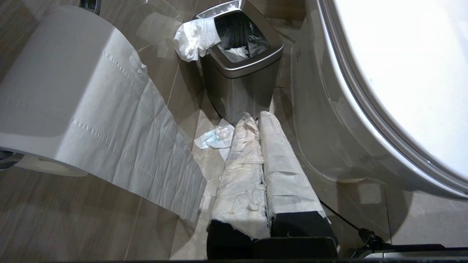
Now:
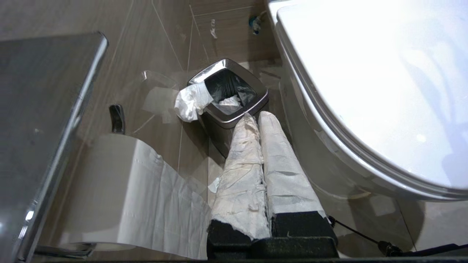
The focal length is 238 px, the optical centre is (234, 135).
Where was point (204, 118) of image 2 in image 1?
[205, 64]
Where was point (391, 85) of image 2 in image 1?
[436, 58]
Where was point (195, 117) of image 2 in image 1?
[195, 57]
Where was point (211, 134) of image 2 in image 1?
[208, 86]
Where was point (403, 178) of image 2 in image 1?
[426, 165]
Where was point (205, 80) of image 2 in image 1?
[215, 18]
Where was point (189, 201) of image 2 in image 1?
[172, 142]
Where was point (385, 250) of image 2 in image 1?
[366, 237]
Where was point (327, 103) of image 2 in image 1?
[357, 63]
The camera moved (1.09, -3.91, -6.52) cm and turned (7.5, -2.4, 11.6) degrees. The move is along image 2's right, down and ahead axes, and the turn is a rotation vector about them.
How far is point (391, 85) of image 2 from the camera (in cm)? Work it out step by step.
Same point in image 1: (436, 58)
Lens distortion: small
Without the rotation = (436, 58) rotated by (-7.5, 2.4, -11.6) degrees = (428, 50)
Parallax in x = 428 - 391 = 37 px
Pixels from centre = 428 - 234 = 194 px
Depth = (focal length * move right - pixels from centre * move ahead) / parallax = (238 * 1.09 - 194 * (-6.52)) / 37 = (259.42 - (-1264.88)) / 37 = 1524.3 / 37 = 41.2 cm
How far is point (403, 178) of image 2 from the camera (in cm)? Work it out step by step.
Same point in image 1: (426, 165)
Lens distortion: small
Without the rotation = (426, 165) rotated by (-7.5, 2.4, -11.6) degrees = (452, 156)
Parallax in x = 452 - 403 = 49 px
Pixels from centre = 452 - 234 = 218 px
Depth = (focal length * move right - pixels from centre * move ahead) / parallax = (238 * 1.09 - 218 * (-6.52)) / 49 = (259.42 - (-1421.36)) / 49 = 1680.78 / 49 = 34.3 cm
